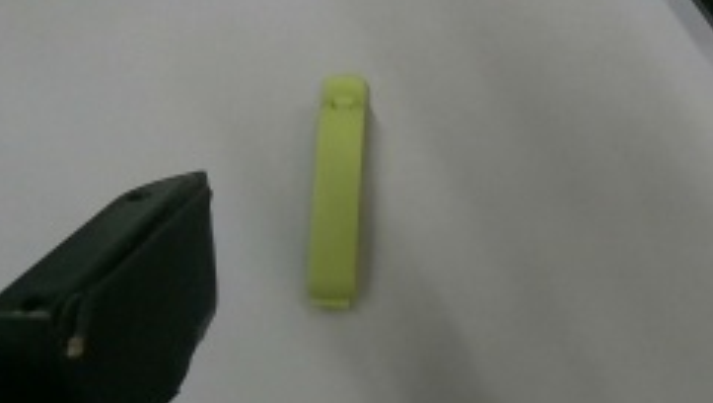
Input: What's the z-distance of the point at (113, 336) from the camera?
Output: 7.0 cm
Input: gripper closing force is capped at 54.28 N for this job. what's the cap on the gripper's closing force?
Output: the closing force is capped at 54.28 N.
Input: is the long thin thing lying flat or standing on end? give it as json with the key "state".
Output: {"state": "lying flat"}
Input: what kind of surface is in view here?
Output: it's a plain, pale grey or white surface.
Input: How far into the scene is the point at (63, 300), counting from the camera?
Output: 6.4 cm
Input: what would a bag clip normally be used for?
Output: keeping bags closed
